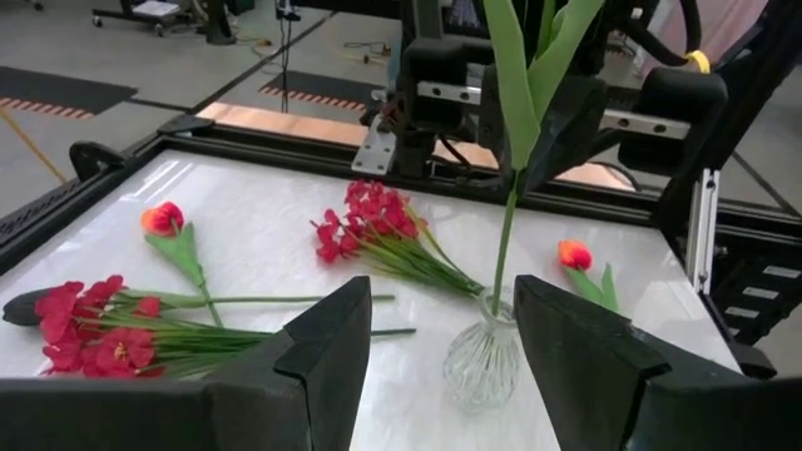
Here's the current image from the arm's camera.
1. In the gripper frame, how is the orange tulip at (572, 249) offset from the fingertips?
Shift 18 cm right, 13 cm down and 34 cm forward.
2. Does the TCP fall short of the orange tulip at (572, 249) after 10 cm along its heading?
Yes.
